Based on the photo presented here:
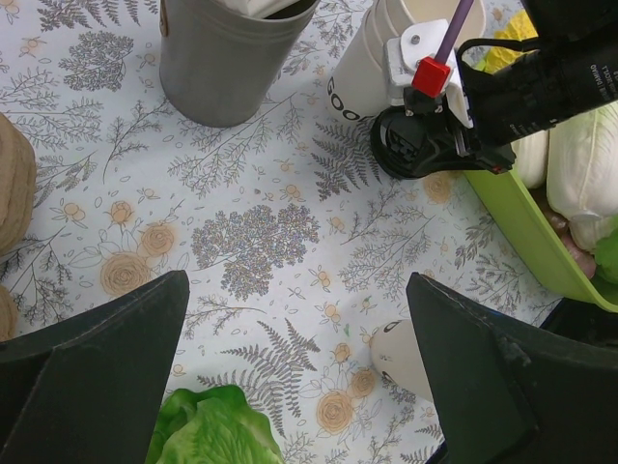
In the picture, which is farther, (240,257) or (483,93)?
(240,257)

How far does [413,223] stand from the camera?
0.450 meters

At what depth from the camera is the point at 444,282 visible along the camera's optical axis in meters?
0.453

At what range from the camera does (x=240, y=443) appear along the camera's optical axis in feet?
0.895

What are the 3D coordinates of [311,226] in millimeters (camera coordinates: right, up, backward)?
(11, 9, -400)

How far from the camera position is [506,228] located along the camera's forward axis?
484 mm

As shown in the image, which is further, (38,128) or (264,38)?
(38,128)

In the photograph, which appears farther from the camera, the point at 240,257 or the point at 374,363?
the point at 374,363

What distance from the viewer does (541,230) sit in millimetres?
430

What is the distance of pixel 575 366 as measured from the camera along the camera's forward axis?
60mm

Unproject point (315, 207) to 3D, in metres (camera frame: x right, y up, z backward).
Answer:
(0.015, 0.030, -0.405)

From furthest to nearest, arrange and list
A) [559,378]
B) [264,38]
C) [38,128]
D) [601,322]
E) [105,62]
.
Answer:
[601,322] > [105,62] > [38,128] > [264,38] > [559,378]

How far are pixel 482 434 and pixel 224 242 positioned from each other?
11.81 inches

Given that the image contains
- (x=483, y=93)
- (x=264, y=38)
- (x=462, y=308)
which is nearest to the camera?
(x=462, y=308)

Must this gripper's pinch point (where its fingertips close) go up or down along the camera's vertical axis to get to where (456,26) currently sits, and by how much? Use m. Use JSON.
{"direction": "up", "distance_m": 0.137}

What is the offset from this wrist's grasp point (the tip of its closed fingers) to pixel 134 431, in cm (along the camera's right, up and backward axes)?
(-4.5, -3.7, 4.5)

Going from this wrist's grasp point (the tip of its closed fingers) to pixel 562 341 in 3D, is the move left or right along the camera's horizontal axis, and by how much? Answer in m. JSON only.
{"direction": "right", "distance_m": 0.059}

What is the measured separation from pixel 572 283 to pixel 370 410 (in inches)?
11.33

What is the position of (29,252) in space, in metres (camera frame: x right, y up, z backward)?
(-0.220, -0.014, -0.303)

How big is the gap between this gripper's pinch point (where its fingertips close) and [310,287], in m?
0.241

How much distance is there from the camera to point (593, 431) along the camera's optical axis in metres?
0.059

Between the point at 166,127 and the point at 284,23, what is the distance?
167 millimetres

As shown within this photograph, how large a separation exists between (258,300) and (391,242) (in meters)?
0.169

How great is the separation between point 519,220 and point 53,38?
524 mm

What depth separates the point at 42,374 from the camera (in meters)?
0.067

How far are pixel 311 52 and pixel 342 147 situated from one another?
117 mm

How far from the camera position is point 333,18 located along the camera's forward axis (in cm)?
45.7
